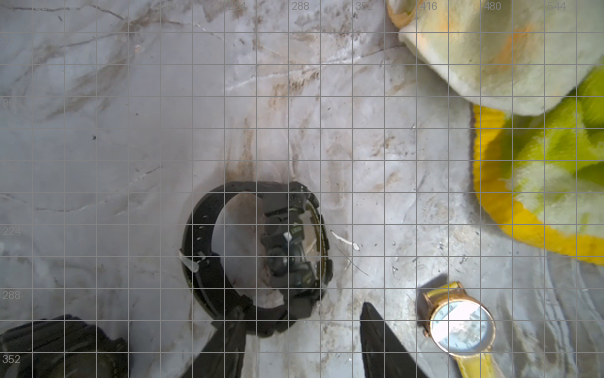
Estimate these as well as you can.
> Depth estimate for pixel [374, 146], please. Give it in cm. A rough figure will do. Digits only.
13
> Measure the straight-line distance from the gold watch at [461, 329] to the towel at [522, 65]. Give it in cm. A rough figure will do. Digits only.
12
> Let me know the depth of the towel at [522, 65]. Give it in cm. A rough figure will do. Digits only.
9
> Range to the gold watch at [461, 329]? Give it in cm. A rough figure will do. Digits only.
11
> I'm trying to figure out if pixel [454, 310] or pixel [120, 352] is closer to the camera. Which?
pixel [454, 310]
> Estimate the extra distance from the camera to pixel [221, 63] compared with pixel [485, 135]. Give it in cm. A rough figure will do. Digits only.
2
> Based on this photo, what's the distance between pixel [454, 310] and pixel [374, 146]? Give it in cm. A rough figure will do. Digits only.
9
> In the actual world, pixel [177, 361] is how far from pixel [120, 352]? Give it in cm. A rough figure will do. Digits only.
3
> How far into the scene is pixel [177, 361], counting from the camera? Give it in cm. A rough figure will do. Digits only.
14
